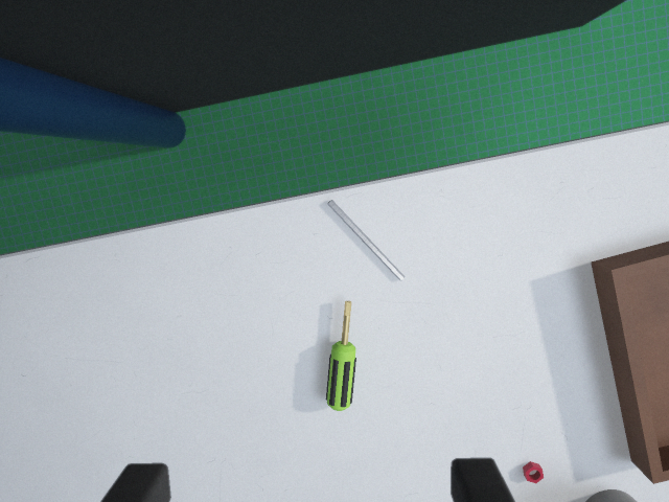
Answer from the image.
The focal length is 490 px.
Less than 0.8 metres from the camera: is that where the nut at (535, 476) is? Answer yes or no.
yes
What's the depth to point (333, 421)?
0.374 metres
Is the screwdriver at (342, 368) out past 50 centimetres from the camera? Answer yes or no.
no
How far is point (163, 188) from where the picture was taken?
1.222 metres
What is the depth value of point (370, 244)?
0.345 metres
